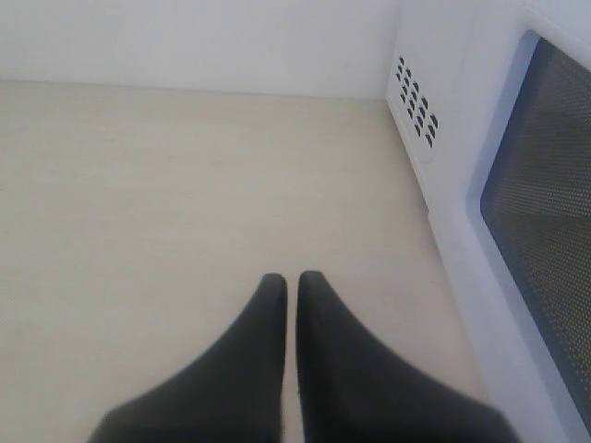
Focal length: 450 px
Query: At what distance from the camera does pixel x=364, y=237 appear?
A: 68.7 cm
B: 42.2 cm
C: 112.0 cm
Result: B
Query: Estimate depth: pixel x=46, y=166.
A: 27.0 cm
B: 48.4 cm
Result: B
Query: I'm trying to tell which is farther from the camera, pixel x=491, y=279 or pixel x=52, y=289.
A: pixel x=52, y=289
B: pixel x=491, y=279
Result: A
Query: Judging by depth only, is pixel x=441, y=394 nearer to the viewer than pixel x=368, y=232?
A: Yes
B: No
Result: A
